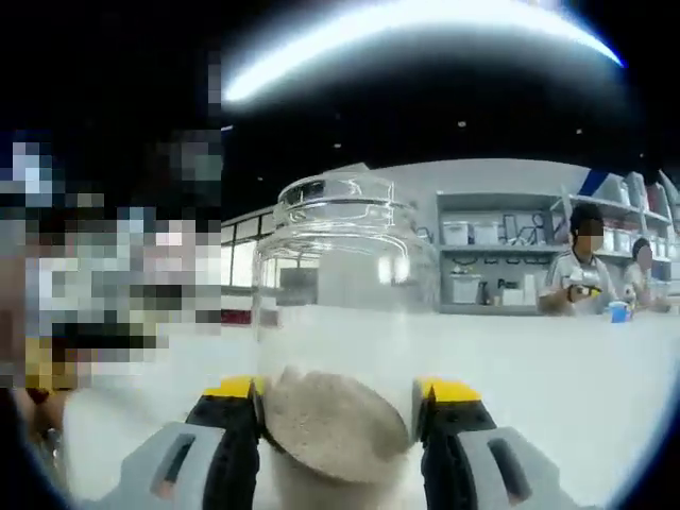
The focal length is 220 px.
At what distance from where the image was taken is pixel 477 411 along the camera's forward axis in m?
0.064

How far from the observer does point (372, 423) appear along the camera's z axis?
0.073m

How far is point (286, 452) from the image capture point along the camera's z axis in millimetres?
76

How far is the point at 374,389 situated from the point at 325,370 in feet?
0.066

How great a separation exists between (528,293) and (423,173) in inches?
76.47

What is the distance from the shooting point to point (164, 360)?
0.247 meters

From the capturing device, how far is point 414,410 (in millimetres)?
79

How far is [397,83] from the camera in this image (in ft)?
5.319

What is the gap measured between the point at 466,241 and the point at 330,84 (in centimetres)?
207.1

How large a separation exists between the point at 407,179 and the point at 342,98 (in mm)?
1336

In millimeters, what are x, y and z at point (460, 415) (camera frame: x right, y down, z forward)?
(46, 55, 64)

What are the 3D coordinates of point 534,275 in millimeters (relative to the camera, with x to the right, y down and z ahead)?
(1763, 31, 1482)

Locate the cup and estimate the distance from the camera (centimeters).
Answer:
(335, 277), 7.9 centimeters

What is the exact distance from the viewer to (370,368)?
3.05 inches

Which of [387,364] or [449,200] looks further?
[449,200]

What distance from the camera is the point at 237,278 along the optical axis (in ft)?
15.035

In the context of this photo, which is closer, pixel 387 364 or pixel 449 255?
pixel 387 364

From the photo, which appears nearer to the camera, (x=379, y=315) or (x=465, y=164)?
(x=379, y=315)
